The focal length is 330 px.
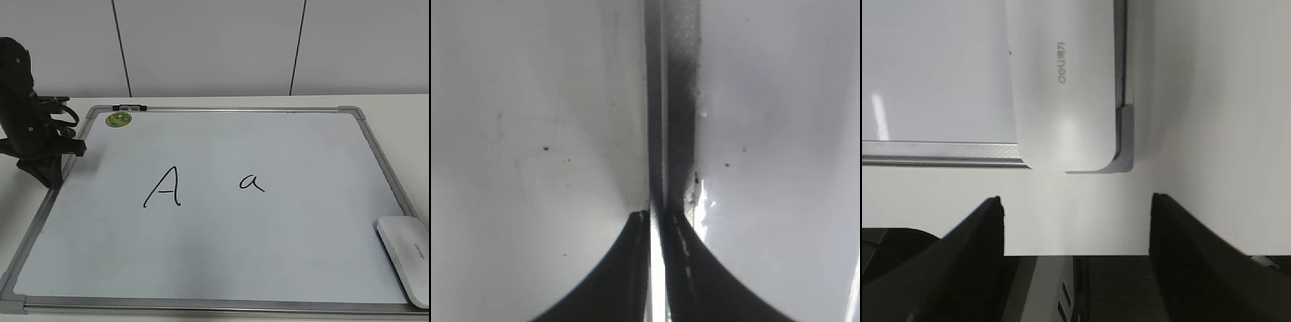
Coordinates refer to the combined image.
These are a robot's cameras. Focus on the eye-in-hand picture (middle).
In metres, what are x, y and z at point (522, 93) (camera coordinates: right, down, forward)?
(-0.042, -0.020, 0.114)

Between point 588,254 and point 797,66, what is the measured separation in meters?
0.11

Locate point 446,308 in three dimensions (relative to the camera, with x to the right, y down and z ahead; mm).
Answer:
(-91, 73, 153)

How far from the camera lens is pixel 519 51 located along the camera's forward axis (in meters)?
0.11

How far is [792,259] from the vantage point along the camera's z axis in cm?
13.7

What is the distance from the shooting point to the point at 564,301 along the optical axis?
0.07m

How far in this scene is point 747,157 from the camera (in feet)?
0.40

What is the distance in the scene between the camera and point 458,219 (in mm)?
134

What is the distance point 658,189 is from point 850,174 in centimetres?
7.2

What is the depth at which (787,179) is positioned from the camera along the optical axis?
0.12 meters

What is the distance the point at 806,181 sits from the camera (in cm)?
12.4

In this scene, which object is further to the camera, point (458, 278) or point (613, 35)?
point (458, 278)

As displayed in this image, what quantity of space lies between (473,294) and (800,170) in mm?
149

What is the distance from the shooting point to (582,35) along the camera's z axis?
106mm

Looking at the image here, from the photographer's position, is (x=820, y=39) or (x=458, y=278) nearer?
(x=820, y=39)

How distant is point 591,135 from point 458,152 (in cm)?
5.1
